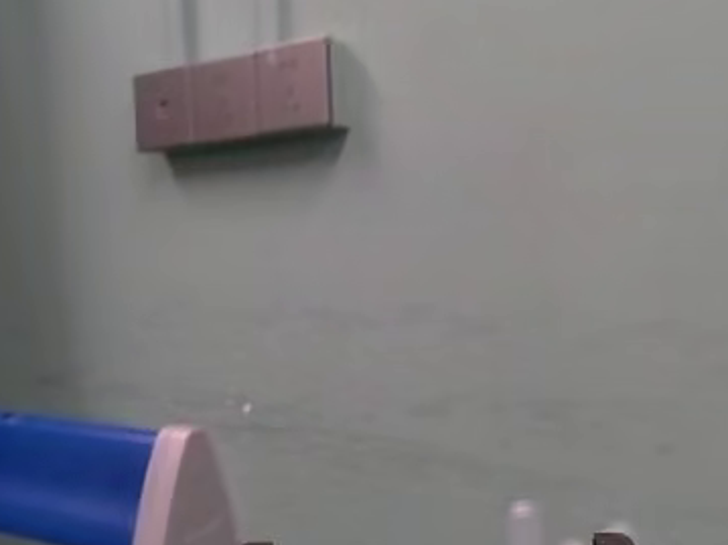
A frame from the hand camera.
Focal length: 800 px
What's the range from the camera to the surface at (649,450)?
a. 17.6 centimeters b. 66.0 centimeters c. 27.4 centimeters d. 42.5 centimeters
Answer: b.
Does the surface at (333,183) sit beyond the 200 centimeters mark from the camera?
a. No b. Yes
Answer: a.
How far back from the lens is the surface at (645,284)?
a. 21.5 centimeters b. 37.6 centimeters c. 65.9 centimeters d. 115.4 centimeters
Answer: c.
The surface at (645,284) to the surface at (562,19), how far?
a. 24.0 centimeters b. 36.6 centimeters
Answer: a.
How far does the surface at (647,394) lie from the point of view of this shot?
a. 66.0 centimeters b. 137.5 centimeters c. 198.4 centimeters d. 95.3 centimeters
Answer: a.
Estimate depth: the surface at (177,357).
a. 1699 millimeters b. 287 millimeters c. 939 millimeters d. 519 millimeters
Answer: c.
